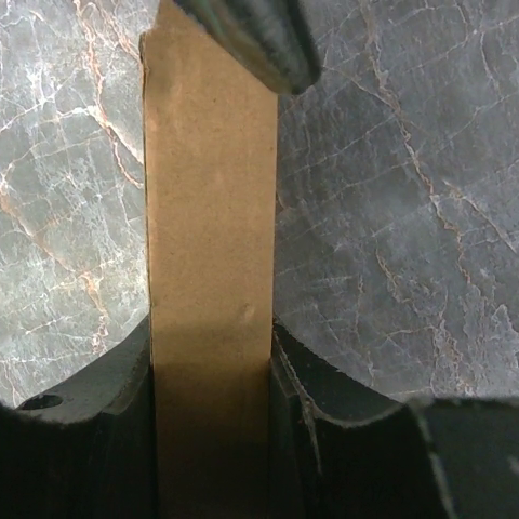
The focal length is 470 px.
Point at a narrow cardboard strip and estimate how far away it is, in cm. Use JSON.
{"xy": [208, 103], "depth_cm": 8.4}
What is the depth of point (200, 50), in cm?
8.1
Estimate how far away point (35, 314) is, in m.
0.198
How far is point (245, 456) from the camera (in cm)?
10.2
